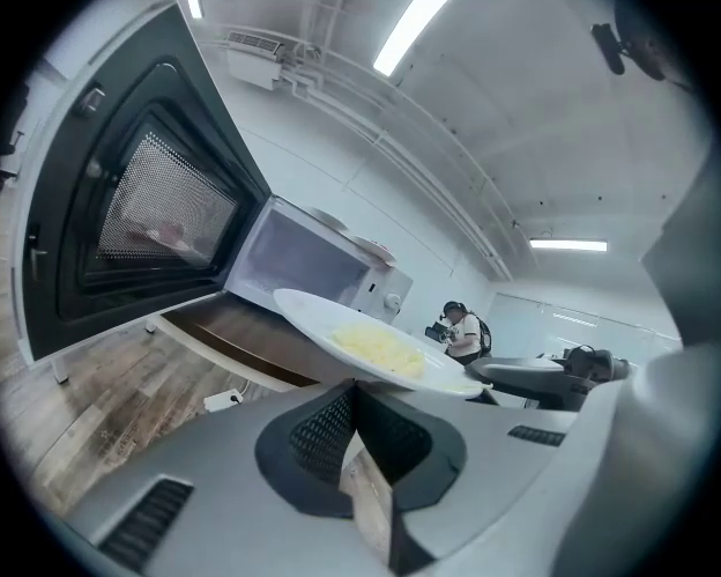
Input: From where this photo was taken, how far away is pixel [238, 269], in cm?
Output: 33.1 centimeters
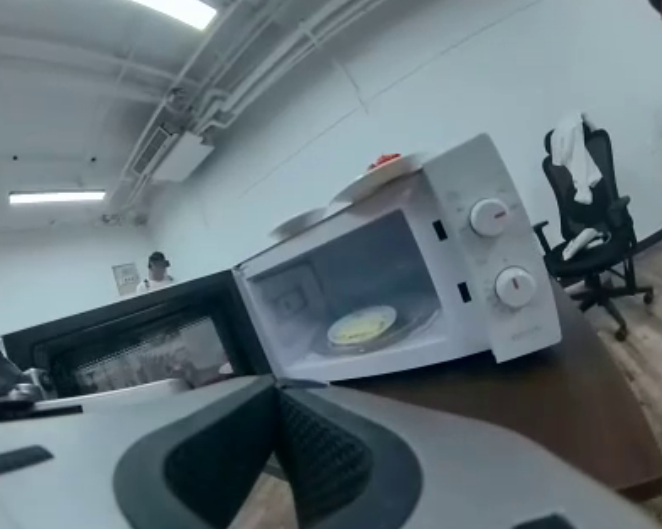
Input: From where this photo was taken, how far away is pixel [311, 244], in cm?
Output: 36.1 centimeters
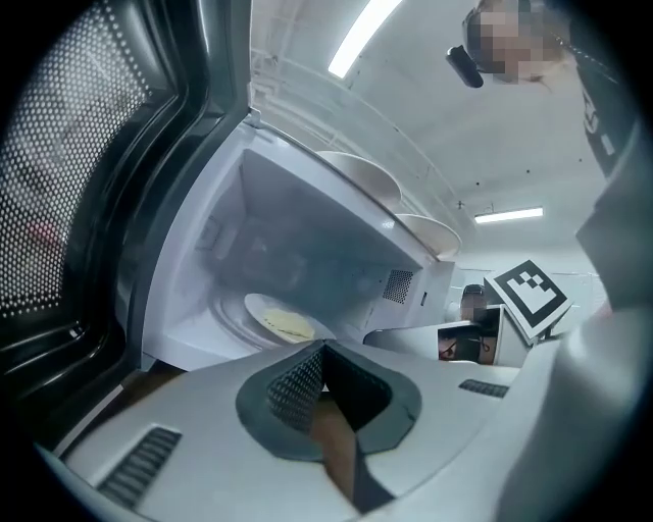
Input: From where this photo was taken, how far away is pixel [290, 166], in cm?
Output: 12.5 centimeters
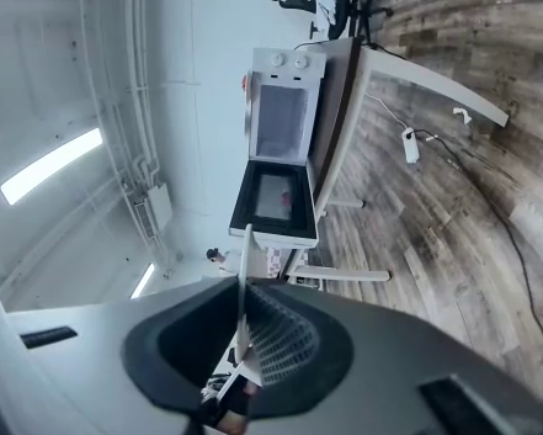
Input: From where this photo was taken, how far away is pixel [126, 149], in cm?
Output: 223.9 centimeters
